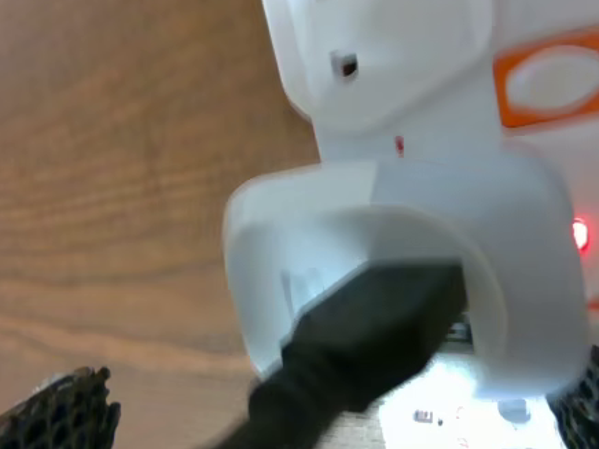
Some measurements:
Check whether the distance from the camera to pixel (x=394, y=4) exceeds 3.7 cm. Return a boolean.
true
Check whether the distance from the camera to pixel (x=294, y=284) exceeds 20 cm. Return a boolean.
false
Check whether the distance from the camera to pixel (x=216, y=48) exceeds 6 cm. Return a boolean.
true
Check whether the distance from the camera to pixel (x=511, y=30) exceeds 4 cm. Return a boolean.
true
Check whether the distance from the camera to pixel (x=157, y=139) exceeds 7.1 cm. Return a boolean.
true
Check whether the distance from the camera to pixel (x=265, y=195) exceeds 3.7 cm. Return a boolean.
true
